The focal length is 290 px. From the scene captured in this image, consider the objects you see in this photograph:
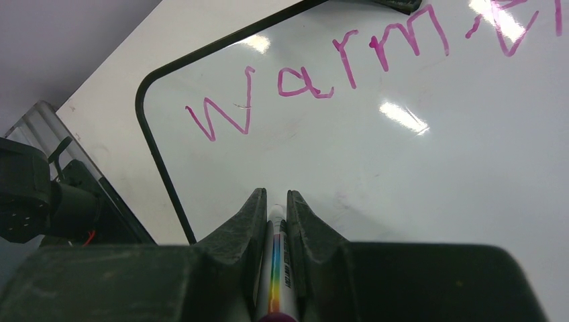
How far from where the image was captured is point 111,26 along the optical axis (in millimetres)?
545

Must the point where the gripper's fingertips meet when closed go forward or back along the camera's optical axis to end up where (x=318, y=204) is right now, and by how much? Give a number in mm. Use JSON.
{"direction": "forward", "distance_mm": 34}

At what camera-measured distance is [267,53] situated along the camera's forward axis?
0.174 m

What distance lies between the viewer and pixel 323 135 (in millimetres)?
176

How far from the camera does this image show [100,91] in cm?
48.2

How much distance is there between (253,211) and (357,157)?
0.089 metres

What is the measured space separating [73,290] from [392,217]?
6.80 inches

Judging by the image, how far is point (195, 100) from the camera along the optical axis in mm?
187

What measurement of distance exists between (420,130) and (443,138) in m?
0.014

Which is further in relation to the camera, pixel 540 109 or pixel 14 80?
pixel 14 80

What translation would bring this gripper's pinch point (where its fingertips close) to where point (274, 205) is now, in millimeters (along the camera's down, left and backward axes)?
(11, 2, -38)

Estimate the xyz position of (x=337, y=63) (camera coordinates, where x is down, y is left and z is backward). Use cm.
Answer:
(-5.6, -3.2, -16.8)

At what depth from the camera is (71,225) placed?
1.128ft

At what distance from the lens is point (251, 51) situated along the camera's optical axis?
0.574ft

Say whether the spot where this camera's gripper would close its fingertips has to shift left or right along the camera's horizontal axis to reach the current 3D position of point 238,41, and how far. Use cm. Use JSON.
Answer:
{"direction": "left", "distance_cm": 2.3}

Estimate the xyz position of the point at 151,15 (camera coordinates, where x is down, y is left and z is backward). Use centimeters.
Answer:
(-26.2, 23.6, -52.0)

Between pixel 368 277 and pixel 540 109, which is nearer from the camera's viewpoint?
pixel 368 277

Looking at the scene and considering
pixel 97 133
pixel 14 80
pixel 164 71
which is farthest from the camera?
pixel 14 80

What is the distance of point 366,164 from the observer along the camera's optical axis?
0.174 meters

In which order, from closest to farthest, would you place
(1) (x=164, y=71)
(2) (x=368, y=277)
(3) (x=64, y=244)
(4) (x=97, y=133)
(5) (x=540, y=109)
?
1. (2) (x=368, y=277)
2. (5) (x=540, y=109)
3. (1) (x=164, y=71)
4. (3) (x=64, y=244)
5. (4) (x=97, y=133)

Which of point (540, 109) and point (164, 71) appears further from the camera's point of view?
point (164, 71)

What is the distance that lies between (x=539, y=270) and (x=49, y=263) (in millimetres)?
226

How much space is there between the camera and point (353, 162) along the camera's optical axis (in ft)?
0.575

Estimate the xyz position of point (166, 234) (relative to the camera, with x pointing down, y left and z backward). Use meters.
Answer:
(0.088, 0.138, -0.346)

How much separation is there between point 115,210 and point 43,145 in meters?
0.219

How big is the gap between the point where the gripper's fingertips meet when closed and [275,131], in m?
0.048

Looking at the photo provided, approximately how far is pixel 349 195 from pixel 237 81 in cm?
9.8
